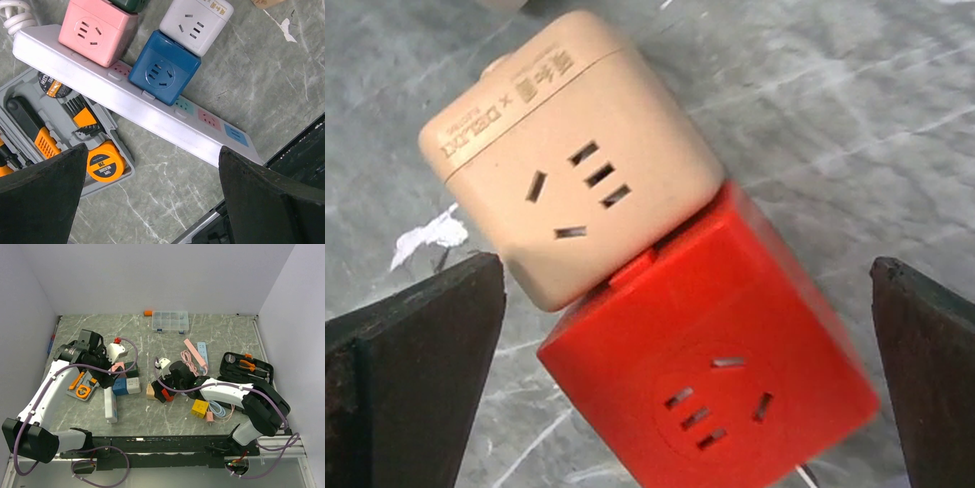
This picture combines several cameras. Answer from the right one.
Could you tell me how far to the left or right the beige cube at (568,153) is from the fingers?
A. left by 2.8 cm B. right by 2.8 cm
A. left by 2.8 cm
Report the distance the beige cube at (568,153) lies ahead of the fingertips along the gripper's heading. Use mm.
21 mm.
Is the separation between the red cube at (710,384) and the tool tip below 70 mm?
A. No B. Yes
B. Yes
